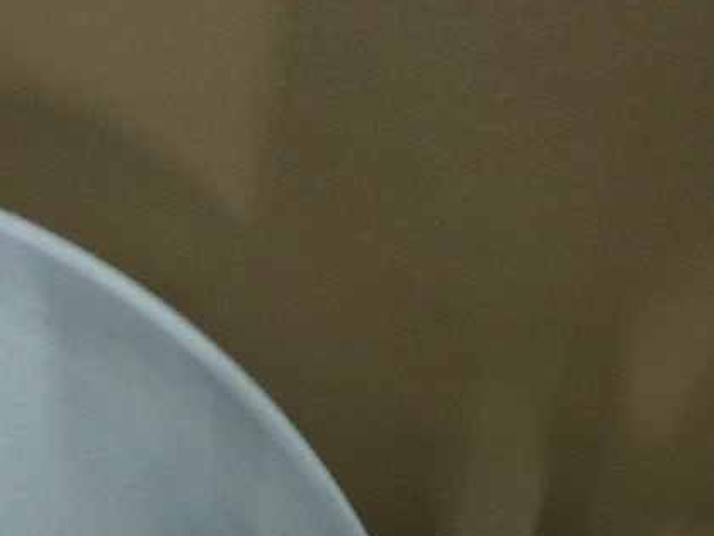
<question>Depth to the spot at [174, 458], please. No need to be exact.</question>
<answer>It's about 0.14 metres away.</answer>
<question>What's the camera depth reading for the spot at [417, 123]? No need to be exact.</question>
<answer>The spot at [417, 123] sits about 0.14 metres away.</answer>
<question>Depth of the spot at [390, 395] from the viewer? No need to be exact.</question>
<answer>Roughly 0.15 metres.</answer>
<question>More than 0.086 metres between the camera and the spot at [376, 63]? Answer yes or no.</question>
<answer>yes</answer>
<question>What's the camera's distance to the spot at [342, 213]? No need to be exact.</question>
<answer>That's 0.14 metres.</answer>
